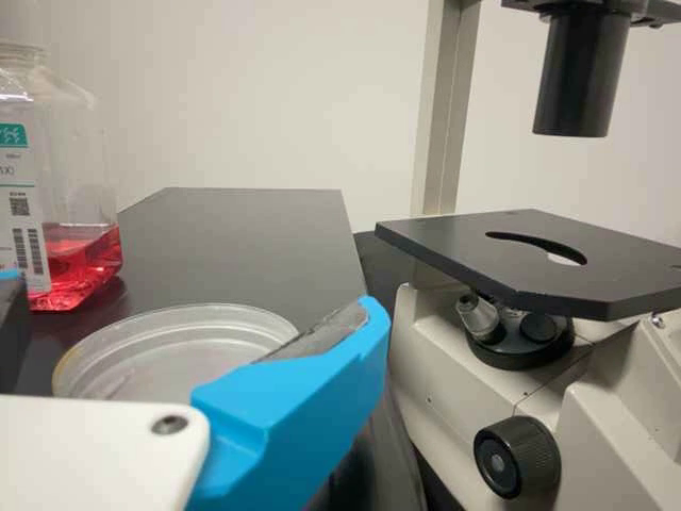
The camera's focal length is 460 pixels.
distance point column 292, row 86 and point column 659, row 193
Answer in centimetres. 88.9
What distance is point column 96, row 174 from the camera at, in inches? 11.6
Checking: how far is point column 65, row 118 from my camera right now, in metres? 0.260
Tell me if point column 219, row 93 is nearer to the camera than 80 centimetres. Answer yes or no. no
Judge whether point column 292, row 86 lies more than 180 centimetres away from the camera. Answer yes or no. no
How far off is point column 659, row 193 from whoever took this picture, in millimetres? 1101
